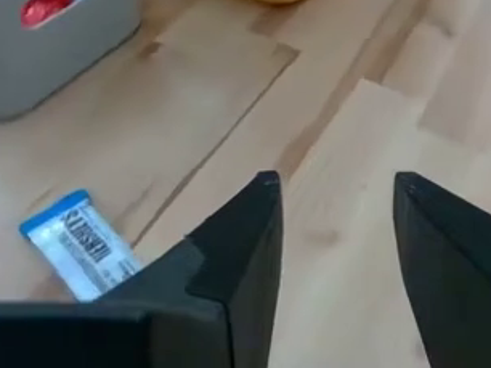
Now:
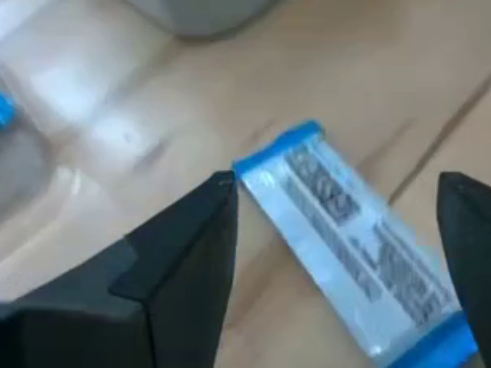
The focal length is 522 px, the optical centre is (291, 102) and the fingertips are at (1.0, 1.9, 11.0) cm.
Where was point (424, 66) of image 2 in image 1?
[164, 148]
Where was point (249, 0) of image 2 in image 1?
[36, 91]
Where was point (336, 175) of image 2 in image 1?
[96, 230]
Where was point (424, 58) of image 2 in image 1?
[164, 141]
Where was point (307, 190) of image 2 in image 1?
[75, 240]
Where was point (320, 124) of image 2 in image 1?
[88, 192]
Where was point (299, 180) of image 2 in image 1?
[70, 234]
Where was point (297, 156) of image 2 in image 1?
[70, 217]
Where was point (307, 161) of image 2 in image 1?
[76, 220]
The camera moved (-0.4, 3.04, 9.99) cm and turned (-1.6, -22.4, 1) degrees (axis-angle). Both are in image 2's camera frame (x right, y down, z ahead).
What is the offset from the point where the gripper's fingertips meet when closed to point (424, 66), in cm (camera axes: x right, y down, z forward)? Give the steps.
Match in image 1: (164, 148)
Lens distortion: small
Without the rotation = (164, 148) rotated by (1.6, 22.4, -1) degrees = (372, 133)
Disparity in y = 133 - 66 = 67 px
Pixels from centre = 133 - 102 = 31 px
Depth = (focal length * move down - pixels from centre * move ahead) / disparity = (522 * 3.04 - 31 * 9.99) / 67 = (1586.88 - 309.69) / 67 = 1277.19 / 67 = 19.1 cm
Right of the camera = (x - centre x) * depth / focal length = (424 - 291) * 19.1 / 522 = 4.9 cm
Down from the camera = (y - centre y) * depth / focal length = (66 - 102) * 19.1 / 522 = -1.3 cm
Offset = (right, down, depth) - fingertips = (4.9, -1.3, 19.1) - (1.0, 1.9, 11.0) = (3.9, -3.2, 8.1) cm
Would closing now pinch that exact spot? no
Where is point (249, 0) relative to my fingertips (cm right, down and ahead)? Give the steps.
Match in image 1: (36, 91)
Lens distortion: small
Without the rotation = (36, 91) rotated by (1.6, 22.4, -1) degrees = (257, 80)
Disparity in y = 80 - 0 = 80 px
Pixels from centre = 80 - 102 = -22 px
Depth = (focal length * move down - pixels from centre * move ahead) / disparity = (522 * 3.04 - (-22) * 9.99) / 80 = (1586.88 - (-219.78)) / 80 = 1806.66 / 80 = 22.6 cm
Right of the camera = (x - centre x) * depth / focal length = (249 - 291) * 22.6 / 522 = -1.8 cm
Down from the camera = (y - centre y) * depth / focal length = (0 - 102) * 22.6 / 522 = -4.4 cm
Offset = (right, down, depth) - fingertips = (-1.8, -4.4, 22.6) - (1.0, 1.9, 11.0) = (-2.8, -6.3, 11.6) cm
Would closing now pinch that exact spot? no
